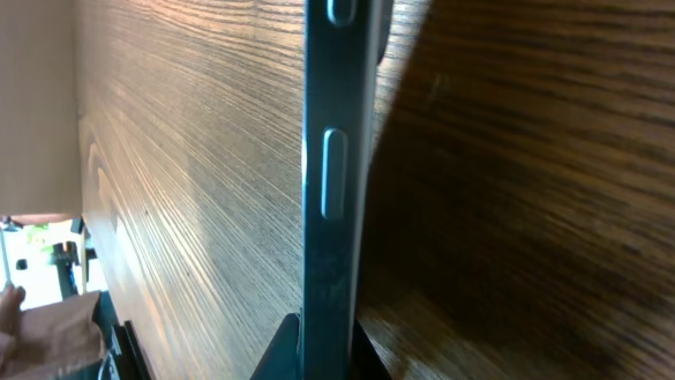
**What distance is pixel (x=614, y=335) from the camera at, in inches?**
Roughly 2.8 inches.

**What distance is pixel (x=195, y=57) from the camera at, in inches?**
Roughly 8.5 inches.

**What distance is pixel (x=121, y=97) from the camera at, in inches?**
Roughly 14.6 inches.

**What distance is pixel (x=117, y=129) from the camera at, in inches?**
Roughly 15.7 inches.

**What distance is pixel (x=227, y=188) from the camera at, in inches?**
Roughly 7.7 inches.

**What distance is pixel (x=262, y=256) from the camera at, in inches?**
Roughly 6.8 inches.

